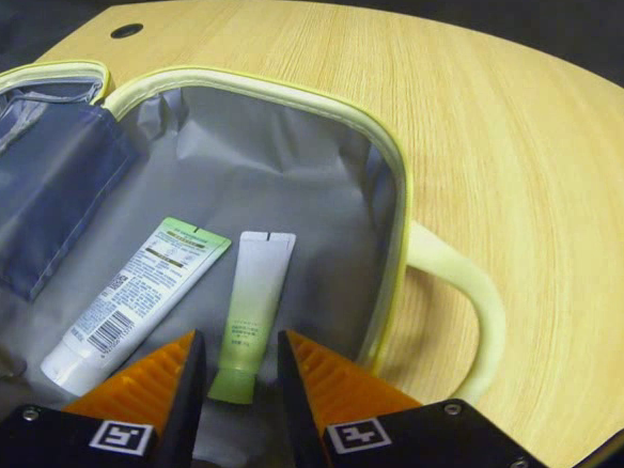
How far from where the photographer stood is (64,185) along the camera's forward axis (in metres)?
0.18

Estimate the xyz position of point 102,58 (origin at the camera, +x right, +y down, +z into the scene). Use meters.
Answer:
(-0.278, -0.271, 0.345)

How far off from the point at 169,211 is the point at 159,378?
0.17m

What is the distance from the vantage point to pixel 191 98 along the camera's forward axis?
0.799 feet

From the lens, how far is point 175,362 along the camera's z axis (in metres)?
0.12

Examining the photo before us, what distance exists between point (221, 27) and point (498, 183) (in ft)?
1.35

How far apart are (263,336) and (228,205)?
0.12 metres

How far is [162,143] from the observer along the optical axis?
26.1 cm

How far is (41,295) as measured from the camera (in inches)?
7.19

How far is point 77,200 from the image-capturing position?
198mm

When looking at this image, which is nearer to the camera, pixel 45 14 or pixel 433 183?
pixel 433 183

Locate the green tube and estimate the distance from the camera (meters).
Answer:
(249, 309), 0.196 meters

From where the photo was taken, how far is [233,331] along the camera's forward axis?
7.39 inches

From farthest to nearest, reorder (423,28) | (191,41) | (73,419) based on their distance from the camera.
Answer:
(423,28) → (191,41) → (73,419)

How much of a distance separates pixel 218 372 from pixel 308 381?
87mm

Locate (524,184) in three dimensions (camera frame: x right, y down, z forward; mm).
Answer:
(210, -44, 284)

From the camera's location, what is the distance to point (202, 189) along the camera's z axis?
255mm

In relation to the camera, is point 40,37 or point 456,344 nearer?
point 456,344
